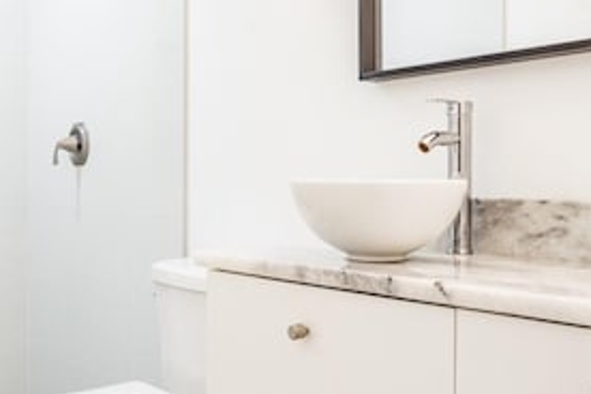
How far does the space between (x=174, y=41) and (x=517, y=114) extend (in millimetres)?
1247

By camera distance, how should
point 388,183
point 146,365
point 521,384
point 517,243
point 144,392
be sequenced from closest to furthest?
point 521,384 < point 388,183 < point 517,243 < point 144,392 < point 146,365

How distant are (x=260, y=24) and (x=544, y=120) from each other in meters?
0.90

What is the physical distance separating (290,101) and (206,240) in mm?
538

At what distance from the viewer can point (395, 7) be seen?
181 centimetres

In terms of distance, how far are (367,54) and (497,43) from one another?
0.32m

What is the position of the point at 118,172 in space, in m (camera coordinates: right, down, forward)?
(-0.60, -0.08, 2.77)

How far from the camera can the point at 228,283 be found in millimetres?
1530

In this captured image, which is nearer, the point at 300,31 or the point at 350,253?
the point at 350,253

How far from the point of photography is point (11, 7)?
325 centimetres

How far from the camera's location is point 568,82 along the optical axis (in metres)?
1.52

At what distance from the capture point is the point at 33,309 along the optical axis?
3.31m

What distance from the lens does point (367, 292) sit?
4.13 ft

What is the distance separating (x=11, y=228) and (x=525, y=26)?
92.8 inches

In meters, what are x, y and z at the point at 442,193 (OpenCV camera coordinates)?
(0.24, -0.01, 1.39)

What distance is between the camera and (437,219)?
4.58 feet

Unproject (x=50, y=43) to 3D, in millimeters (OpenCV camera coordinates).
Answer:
(-956, -597, 3156)

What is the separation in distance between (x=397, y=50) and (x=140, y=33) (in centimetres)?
114

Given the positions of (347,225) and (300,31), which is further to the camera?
(300,31)

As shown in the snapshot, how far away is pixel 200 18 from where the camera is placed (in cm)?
242

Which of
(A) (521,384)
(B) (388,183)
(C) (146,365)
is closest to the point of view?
(A) (521,384)

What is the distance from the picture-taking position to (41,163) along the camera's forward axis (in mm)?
3224

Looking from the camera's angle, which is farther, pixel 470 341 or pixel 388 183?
pixel 388 183
